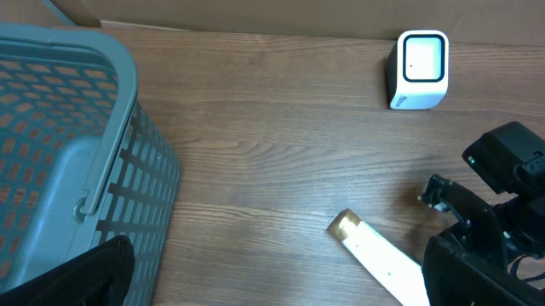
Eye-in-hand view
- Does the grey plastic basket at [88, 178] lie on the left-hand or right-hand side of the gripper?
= left
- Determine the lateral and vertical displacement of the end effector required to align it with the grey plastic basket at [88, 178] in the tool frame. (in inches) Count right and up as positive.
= -6.2, -2.0
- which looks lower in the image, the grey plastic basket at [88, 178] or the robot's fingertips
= the robot's fingertips
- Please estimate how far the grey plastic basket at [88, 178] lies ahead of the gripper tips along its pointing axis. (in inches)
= 5.1
